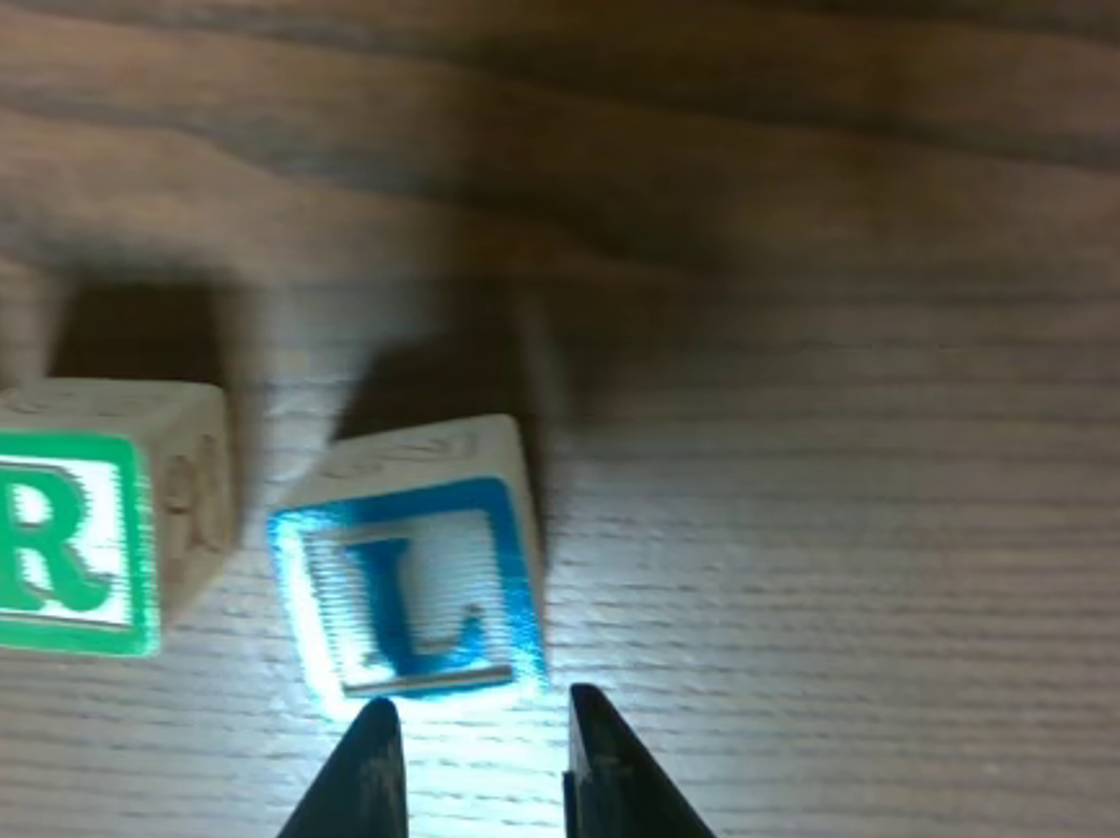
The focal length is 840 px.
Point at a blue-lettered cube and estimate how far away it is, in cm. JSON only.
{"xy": [404, 539], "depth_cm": 10.0}
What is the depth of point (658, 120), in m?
0.113
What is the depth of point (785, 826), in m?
0.141
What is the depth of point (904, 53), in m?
0.108
